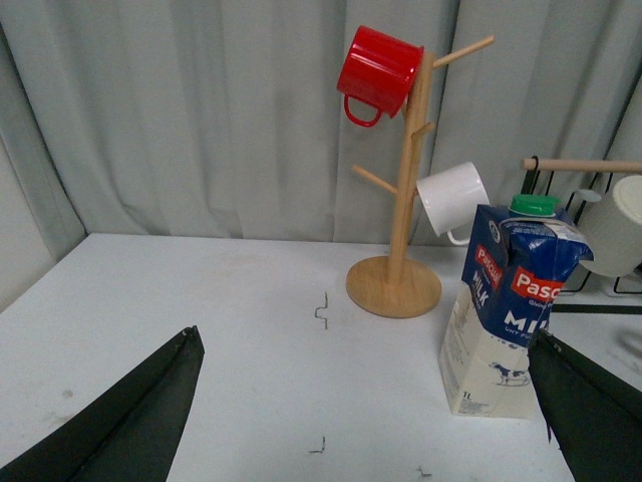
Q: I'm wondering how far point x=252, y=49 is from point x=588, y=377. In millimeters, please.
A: 476 mm
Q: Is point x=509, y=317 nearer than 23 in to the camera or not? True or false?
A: True
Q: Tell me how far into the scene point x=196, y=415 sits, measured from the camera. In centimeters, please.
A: 37.1 cm
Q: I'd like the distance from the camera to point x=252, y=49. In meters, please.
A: 0.460 m
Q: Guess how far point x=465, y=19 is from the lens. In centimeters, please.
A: 43.5 cm
